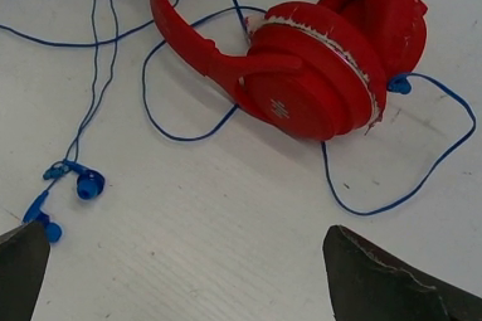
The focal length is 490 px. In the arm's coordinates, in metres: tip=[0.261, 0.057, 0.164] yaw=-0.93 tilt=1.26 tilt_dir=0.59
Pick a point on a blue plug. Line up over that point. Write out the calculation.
Blue plug: at (86, 181)
Where the gripper would land: (157, 302)
Gap right in the picture ≈ -0.045 m
Gap up in the picture ≈ 0.067 m
Picture right, in the arm's axes = (cos(yaw), sin(yaw)) = (cos(-0.93), sin(-0.93)) = (0.598, -0.802)
Picture up, in the arm's axes = (-sin(yaw), cos(yaw)) = (0.802, 0.598)
Move = gap right × picture right + gap up × picture up = -0.045 × (0.598, -0.802) + 0.067 × (0.802, 0.598) = (0.027, 0.076) m
Goal = tip + move = (0.261, 0.057) + (0.027, 0.076) = (0.288, 0.133) m
Length of the move = √(0.027² + 0.076²) = 0.081 m
Lined up already (within 0.02 m)? 0.081 ≥ 0.02, so no
